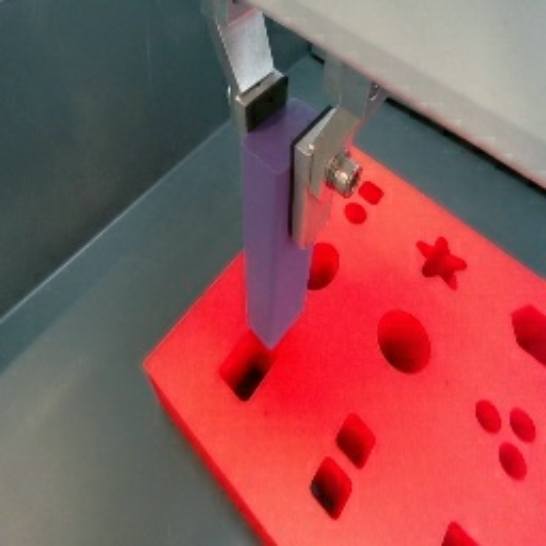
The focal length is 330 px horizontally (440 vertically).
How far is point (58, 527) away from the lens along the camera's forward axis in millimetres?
203

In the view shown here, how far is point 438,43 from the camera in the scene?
0.208 feet

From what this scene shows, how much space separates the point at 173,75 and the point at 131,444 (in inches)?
9.94

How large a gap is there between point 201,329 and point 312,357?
0.07m

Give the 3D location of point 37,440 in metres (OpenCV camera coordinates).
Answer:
(-0.157, 0.086, 0.225)

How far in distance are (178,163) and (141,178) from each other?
0.145 feet

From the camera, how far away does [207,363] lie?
20.4cm

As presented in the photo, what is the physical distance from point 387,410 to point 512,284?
0.13 metres

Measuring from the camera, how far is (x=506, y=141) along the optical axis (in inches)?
2.46

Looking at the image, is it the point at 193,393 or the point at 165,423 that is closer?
the point at 193,393

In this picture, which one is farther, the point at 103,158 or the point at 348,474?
the point at 103,158

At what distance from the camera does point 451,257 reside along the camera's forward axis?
0.25 metres

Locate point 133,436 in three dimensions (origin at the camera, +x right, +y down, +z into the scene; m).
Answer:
(-0.093, 0.085, 0.229)

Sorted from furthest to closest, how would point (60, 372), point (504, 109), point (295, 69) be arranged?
point (295, 69) → point (60, 372) → point (504, 109)

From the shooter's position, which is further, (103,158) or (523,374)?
(103,158)

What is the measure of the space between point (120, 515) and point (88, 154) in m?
0.21

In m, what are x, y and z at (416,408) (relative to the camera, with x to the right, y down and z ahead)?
(0.090, 0.061, 0.197)

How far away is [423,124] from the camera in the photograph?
0.41 metres

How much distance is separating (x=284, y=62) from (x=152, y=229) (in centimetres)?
25.6

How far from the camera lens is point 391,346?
0.25 m

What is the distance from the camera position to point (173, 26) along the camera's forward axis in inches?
12.20

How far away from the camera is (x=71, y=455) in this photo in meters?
0.22

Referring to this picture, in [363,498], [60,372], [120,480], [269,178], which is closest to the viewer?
[269,178]
